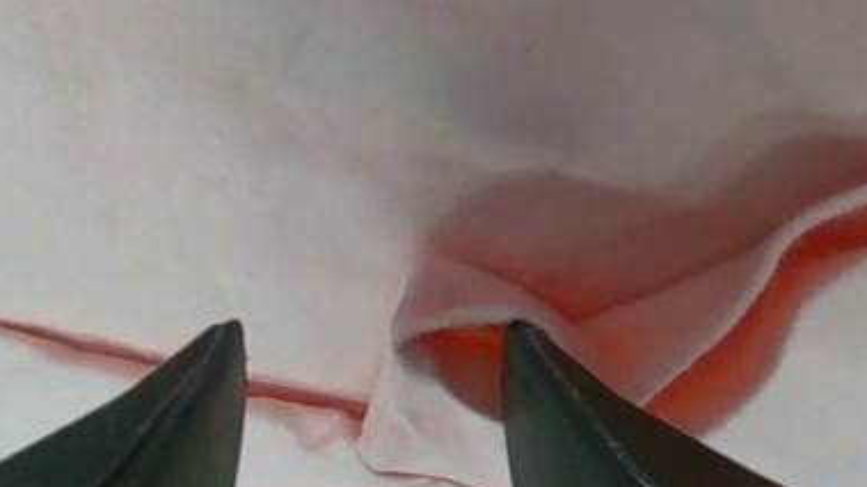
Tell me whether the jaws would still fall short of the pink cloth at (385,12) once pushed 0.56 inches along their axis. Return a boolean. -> true
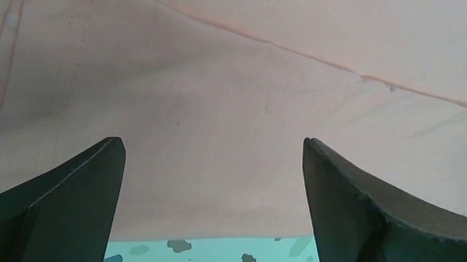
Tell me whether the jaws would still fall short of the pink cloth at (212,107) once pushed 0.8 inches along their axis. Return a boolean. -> true
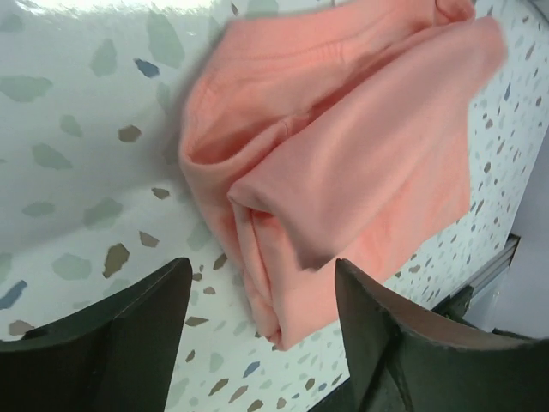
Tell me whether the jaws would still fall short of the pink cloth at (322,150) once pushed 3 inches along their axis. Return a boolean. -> false
